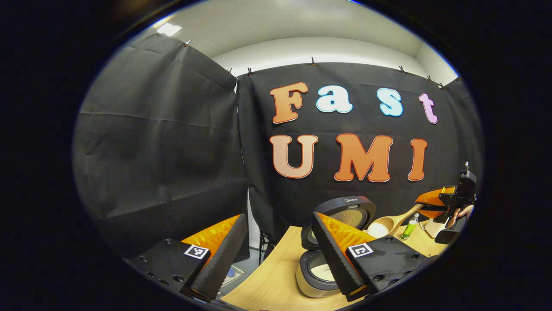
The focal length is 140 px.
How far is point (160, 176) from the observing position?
0.40m

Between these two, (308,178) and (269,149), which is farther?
(269,149)

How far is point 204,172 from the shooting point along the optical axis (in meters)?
0.65

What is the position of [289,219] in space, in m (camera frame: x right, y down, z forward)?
(0.093, 0.547, 0.968)

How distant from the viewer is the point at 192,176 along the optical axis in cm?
57.0

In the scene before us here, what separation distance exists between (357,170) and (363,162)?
0.214ft

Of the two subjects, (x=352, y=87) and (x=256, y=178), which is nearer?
(x=352, y=87)

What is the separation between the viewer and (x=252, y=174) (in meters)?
1.01

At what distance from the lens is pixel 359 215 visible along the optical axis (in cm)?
32.2

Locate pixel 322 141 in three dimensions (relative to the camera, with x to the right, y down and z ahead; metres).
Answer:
(0.270, -0.111, 0.796)

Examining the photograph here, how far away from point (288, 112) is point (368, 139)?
0.54 meters

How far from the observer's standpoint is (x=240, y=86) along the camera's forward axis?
100.2cm

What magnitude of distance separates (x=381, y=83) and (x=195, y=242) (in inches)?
44.14

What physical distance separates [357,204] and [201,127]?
778 millimetres

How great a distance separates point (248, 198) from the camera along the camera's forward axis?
104.4 cm

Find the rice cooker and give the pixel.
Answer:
(317, 276)

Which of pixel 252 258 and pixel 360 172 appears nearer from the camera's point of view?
pixel 360 172

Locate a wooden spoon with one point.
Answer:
(388,224)

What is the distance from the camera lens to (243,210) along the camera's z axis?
92.4 cm
